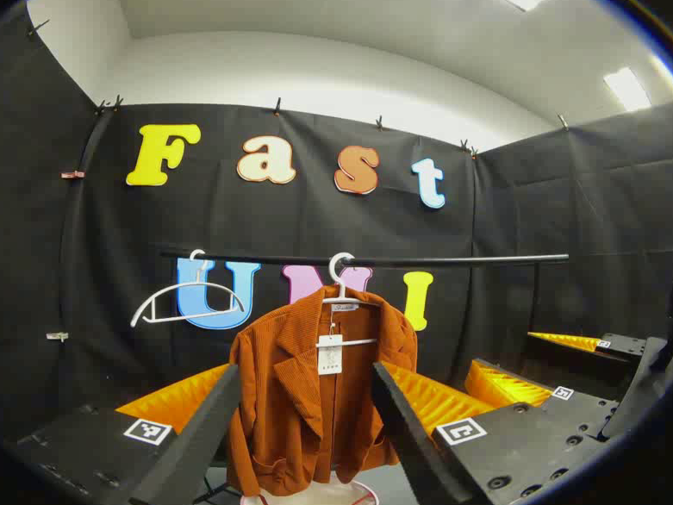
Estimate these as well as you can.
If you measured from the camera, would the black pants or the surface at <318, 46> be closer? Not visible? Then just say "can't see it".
can't see it
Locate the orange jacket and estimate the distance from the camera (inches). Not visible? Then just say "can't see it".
<307, 399>, 16.7 inches
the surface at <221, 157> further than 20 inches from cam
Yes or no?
yes
